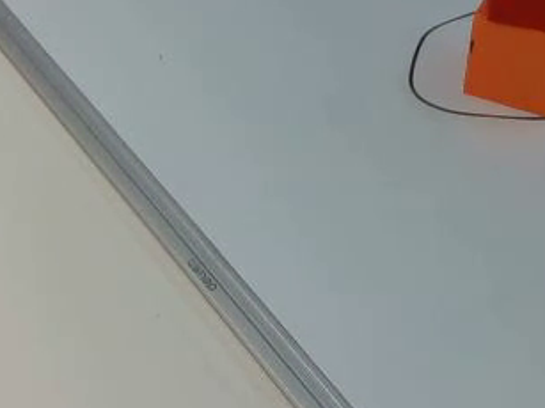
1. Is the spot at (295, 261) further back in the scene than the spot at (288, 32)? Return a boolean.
false
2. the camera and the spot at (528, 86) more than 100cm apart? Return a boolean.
false
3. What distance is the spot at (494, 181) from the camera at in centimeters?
52.9
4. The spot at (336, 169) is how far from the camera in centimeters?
54.0
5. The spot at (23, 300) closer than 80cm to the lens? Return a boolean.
true
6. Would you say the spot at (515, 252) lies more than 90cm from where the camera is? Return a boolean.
false
